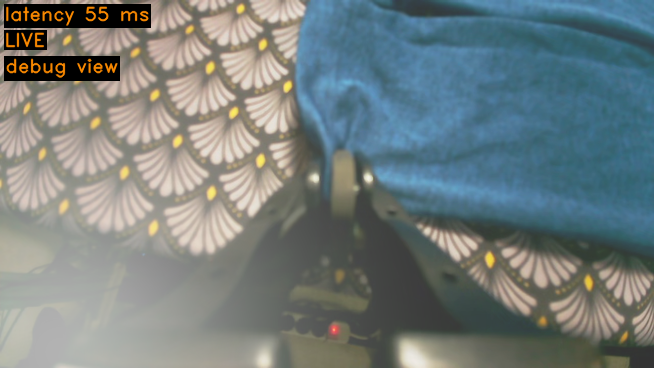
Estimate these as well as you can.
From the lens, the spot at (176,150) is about thirteen centimetres away.
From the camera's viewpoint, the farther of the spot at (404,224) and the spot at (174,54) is the spot at (174,54).
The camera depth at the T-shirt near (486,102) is thirteen centimetres.
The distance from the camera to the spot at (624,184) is twelve centimetres.
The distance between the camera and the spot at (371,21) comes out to thirteen centimetres.
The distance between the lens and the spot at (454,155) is twelve centimetres.
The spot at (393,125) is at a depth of twelve centimetres.
